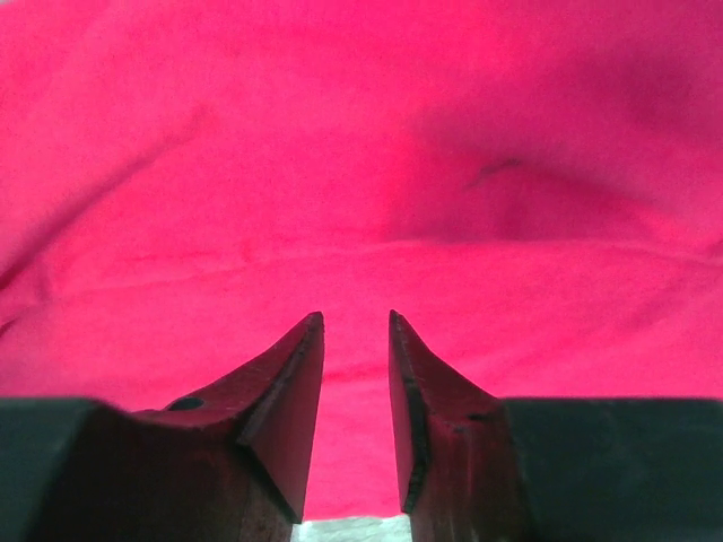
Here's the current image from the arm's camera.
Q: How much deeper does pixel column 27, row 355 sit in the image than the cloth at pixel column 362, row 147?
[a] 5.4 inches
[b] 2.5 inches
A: [b]
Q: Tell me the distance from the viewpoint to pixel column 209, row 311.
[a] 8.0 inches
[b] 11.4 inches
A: [a]
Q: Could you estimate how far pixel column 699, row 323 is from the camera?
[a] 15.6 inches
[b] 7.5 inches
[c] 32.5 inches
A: [b]
